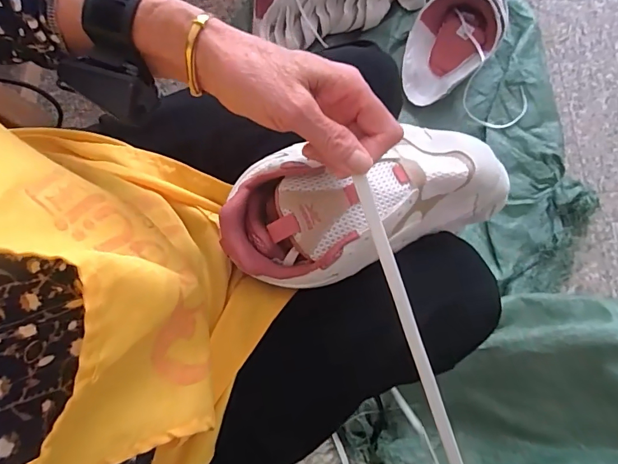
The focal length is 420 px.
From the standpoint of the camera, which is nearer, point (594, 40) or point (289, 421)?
point (289, 421)

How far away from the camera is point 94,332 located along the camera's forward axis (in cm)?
18.4

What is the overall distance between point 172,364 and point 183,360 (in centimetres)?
1.0

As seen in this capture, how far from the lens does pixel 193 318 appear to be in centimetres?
28.9

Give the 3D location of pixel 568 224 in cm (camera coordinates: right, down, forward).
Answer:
(48.8, -1.8, 81.9)

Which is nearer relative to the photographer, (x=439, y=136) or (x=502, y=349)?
(x=439, y=136)

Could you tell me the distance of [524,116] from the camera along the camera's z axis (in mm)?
850

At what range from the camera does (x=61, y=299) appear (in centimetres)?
24.6

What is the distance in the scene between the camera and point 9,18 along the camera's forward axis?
10.27 inches

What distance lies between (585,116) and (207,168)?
877mm

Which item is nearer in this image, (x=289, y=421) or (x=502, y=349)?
(x=289, y=421)

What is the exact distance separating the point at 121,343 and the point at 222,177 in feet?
0.672

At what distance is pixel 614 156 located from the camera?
887 millimetres

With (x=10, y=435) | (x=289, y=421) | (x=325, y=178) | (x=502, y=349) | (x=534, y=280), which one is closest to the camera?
(x=10, y=435)

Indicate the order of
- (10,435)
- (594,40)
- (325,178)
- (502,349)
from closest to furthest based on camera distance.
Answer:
(10,435)
(325,178)
(502,349)
(594,40)

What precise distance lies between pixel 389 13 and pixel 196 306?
828mm

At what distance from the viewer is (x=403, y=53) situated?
849mm

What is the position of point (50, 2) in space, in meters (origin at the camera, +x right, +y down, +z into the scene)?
(-0.166, -0.147, 0.252)

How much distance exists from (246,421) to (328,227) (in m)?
0.180

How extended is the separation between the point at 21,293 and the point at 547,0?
1145mm

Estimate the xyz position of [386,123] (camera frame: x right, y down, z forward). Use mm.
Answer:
(49, -70, 265)

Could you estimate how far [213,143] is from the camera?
375 mm

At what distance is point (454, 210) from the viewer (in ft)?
1.229
